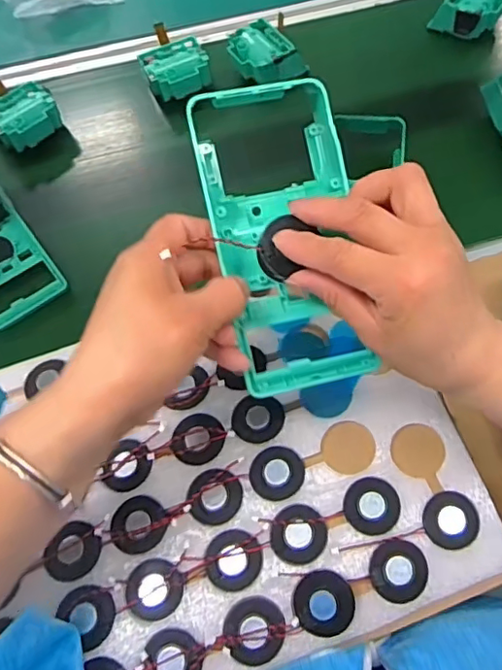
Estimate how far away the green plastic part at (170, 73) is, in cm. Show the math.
Endpoints: (148, 82), (209, 57)
Actual size ≈ 8.1 cm
Size in the image = √((209 − 148)² + (82 − 57)²) = 66 px
Focal length ≈ 550 px
Depth = focal length × actual size / size in the image = 550 × 8.1 / 66 = 67.5 cm
